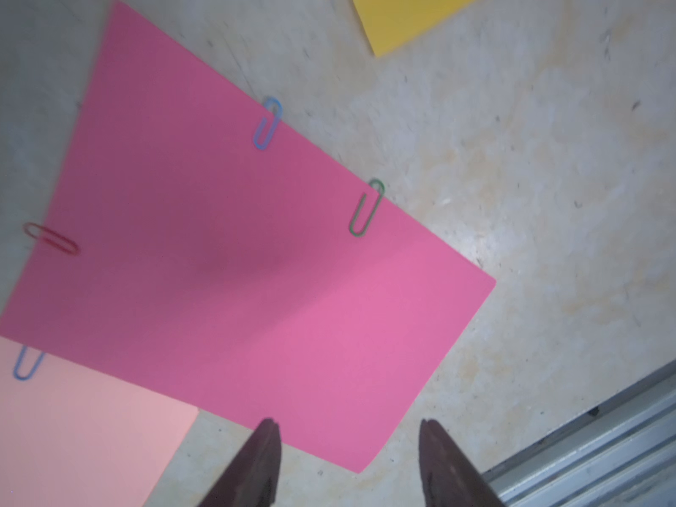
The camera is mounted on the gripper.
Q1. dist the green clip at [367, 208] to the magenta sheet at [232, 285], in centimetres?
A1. 7.6cm

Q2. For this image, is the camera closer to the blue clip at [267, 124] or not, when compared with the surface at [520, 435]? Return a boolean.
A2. true

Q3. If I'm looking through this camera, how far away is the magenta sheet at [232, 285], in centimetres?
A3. 14.2cm

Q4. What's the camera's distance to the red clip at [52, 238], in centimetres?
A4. 12.9cm

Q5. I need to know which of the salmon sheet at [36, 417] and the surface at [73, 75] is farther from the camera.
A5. the salmon sheet at [36, 417]

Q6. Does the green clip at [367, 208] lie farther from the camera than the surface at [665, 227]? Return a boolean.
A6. false

